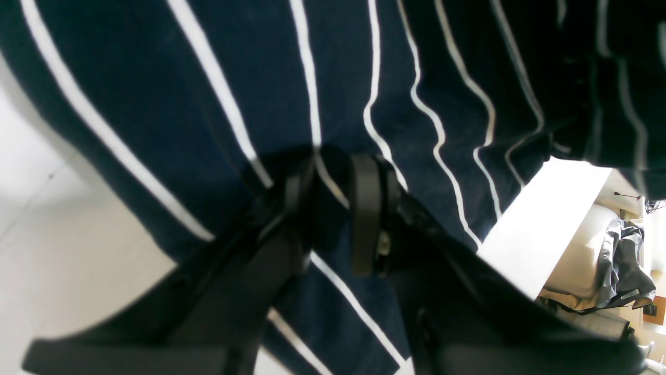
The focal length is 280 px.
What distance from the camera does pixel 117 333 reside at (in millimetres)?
48

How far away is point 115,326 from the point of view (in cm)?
4.9

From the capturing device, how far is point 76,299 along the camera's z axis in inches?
3.06

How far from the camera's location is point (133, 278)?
8.3 cm

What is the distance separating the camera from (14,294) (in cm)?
7.0

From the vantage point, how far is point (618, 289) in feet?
3.067

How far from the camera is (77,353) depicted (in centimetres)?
4.2

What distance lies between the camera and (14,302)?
0.231 feet

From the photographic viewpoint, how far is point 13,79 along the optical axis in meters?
0.062
